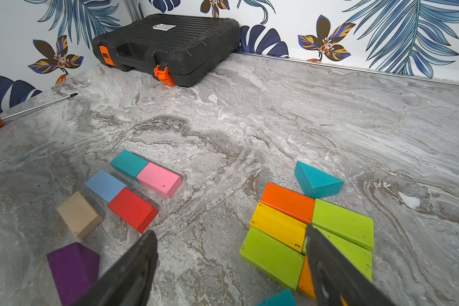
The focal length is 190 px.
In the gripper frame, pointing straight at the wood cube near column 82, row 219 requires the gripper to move down.
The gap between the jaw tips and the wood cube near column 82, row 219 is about 247 mm.
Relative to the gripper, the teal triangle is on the right.
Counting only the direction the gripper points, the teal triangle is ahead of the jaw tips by 124 mm.
